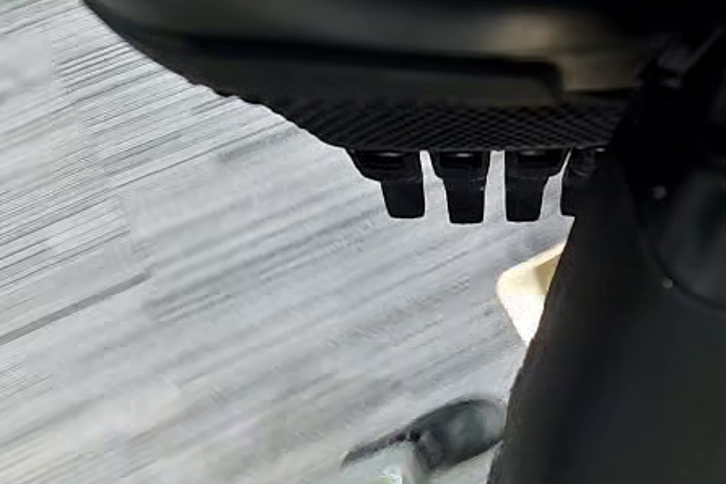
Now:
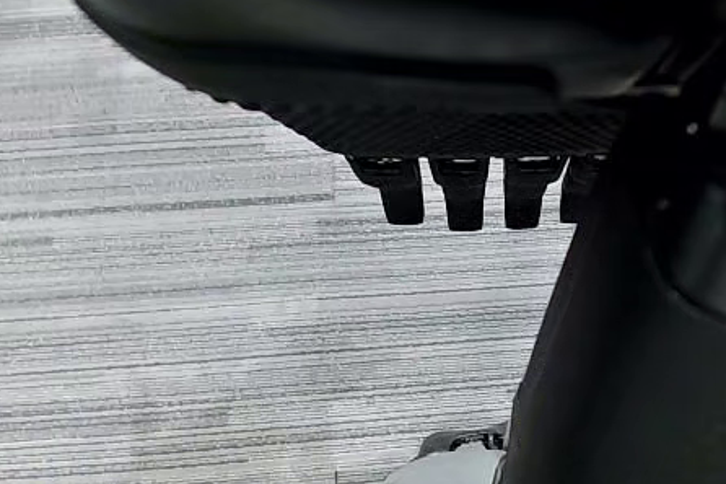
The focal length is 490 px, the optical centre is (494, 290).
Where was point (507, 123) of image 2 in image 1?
on the gripper
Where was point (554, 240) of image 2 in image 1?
[386, 246]
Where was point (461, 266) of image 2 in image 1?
[304, 309]
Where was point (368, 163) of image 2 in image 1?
on the gripper
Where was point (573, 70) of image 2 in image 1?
on the gripper
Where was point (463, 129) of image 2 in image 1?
on the gripper
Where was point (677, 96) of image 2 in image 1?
on the gripper
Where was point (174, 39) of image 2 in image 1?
on the gripper
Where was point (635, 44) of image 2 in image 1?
on the gripper
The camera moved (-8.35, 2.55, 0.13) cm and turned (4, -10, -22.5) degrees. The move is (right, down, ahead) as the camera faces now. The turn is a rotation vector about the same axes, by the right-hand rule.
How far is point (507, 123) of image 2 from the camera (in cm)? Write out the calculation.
Match in image 1: it moves with the camera, so can't triangulate
Estimated depth ≈ 7.0 cm
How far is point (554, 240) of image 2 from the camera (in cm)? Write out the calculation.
Match in image 1: (386, 246)
Lens distortion: small
Without the rotation = (386, 246) rotated by (-4, 10, 22.5) degrees = (489, 259)
Disparity in x = 489 − 554 = -65 px
Pixels from centre = 489 − 494 = -5 px
Depth = (focal length × move right − pixels from centre × move ahead) ÷ disparity = (490 × (-8.35) − (-5) × 0.13) ÷ (-65) = (-4091.5 − (-0.65)) ÷ (-65) = -4090.85 ÷ (-65) = 62.9 cm
